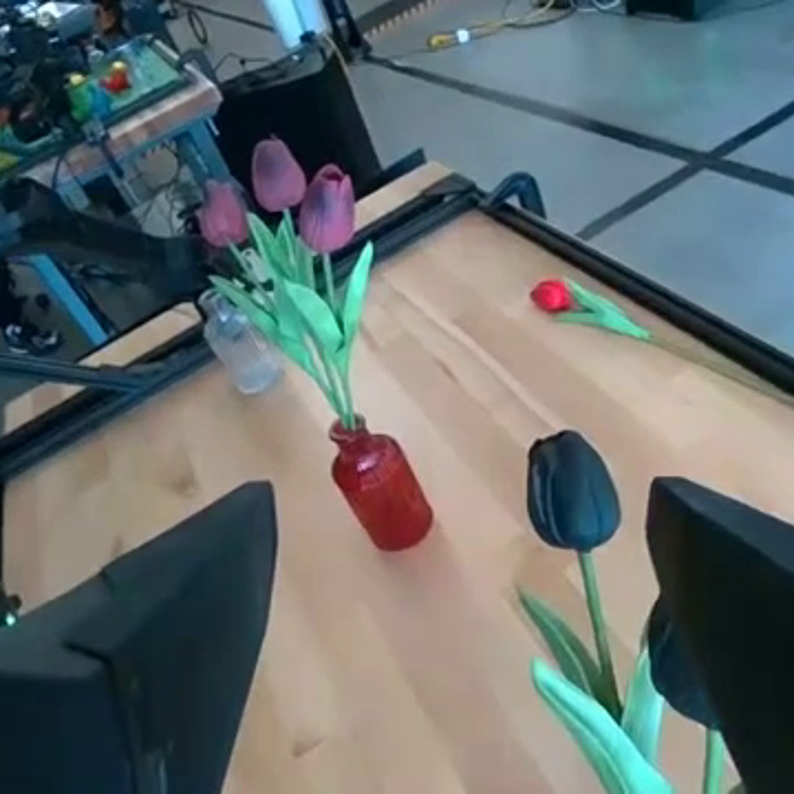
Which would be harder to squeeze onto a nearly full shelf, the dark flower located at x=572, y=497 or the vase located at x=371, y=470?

The vase.

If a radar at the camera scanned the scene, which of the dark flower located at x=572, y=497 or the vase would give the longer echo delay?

The vase.

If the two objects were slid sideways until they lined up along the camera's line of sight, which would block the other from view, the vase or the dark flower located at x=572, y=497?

The dark flower.

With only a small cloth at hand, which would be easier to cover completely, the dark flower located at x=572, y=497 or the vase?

The dark flower.

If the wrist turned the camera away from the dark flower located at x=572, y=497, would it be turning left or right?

Left.

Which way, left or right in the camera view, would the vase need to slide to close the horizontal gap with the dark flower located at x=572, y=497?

Right.

